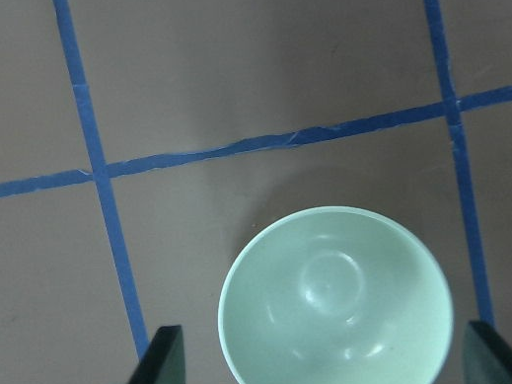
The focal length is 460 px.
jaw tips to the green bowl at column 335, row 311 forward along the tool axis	146 mm
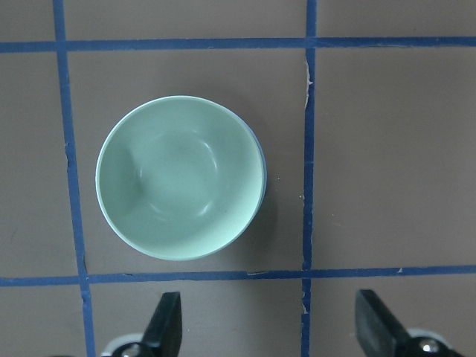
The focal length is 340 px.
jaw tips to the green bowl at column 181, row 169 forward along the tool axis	184 mm
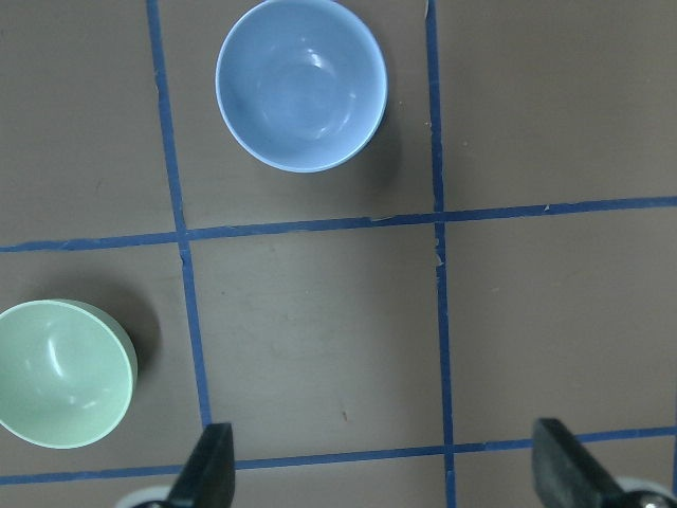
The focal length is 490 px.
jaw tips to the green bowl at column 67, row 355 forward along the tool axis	297 mm
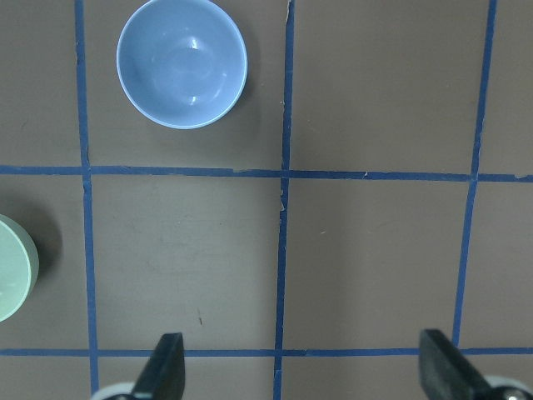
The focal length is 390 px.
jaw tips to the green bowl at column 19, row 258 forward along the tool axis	299 mm
